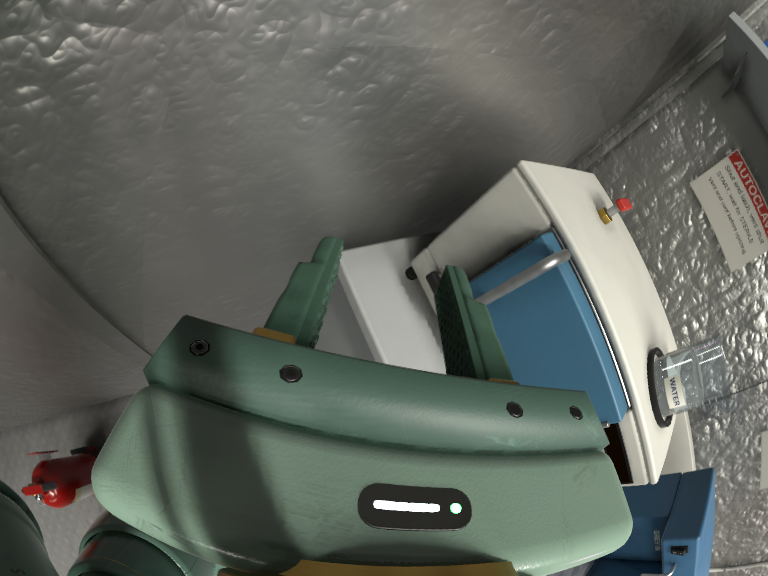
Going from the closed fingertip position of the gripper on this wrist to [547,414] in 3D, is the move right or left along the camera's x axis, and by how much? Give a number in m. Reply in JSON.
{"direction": "right", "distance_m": 0.036}

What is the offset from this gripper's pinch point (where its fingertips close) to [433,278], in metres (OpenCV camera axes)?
(0.061, -0.003, 0.243)

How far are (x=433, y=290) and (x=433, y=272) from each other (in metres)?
0.024

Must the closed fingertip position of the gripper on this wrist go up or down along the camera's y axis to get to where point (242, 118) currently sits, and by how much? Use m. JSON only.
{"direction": "up", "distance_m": 0.129}

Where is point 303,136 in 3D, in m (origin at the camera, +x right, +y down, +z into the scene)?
(-0.076, -0.143, 0.259)

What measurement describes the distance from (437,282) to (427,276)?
18 mm

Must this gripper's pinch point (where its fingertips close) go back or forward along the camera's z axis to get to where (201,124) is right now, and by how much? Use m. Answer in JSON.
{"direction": "forward", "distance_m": 0.038}

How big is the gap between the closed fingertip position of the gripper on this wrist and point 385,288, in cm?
31.6

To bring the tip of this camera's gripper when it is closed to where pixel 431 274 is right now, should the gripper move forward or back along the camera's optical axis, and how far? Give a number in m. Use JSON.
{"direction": "forward", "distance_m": 0.244}

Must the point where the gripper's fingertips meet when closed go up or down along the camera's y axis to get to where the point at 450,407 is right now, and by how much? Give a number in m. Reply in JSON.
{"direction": "down", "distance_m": 0.035}

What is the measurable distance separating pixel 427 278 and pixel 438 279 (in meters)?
0.016

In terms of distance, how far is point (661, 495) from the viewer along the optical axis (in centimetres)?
33.0

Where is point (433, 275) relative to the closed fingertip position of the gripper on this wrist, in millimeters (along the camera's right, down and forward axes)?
(61, -7, 243)

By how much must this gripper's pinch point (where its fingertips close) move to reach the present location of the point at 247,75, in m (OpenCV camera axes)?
(-0.103, -0.145, 0.019)

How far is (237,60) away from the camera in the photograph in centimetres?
15.5

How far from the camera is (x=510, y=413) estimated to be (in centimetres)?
6.2

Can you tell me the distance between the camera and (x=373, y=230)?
54.3 centimetres

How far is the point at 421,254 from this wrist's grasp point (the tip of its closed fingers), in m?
0.323

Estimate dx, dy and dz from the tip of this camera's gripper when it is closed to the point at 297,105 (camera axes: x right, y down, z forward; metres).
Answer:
(-0.076, -0.144, 0.069)

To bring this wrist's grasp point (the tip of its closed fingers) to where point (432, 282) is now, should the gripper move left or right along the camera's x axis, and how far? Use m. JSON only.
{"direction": "right", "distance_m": 0.060}
